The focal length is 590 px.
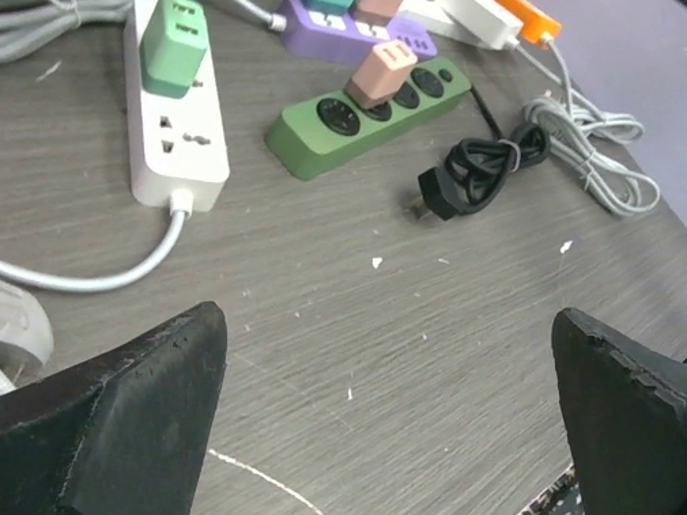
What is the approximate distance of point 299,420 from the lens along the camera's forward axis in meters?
0.328

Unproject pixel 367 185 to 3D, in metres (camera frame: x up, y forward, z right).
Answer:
(0.057, 0.461, 0.020)

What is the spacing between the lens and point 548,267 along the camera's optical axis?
520 mm

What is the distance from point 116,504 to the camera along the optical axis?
3.77 inches

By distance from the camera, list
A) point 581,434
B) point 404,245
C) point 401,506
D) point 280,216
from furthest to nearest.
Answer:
point 404,245 → point 280,216 → point 401,506 → point 581,434

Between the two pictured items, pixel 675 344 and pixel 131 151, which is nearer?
pixel 131 151

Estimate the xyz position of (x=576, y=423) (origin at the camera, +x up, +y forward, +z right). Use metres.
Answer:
(-0.036, 0.125, 0.051)

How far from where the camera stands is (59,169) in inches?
13.47

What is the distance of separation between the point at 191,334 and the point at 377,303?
27.8 cm

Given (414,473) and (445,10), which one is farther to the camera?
(445,10)

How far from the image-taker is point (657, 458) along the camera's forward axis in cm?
8.5

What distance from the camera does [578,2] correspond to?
0.779 meters

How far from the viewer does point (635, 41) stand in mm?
736

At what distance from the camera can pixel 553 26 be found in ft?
2.171

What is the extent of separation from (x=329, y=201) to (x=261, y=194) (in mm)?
53

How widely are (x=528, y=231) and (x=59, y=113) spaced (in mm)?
386

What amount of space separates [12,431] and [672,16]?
836mm

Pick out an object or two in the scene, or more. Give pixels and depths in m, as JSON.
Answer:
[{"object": "white power strip", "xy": [177, 124], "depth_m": 0.360}, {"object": "green plug", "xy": [174, 42], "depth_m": 0.333}]
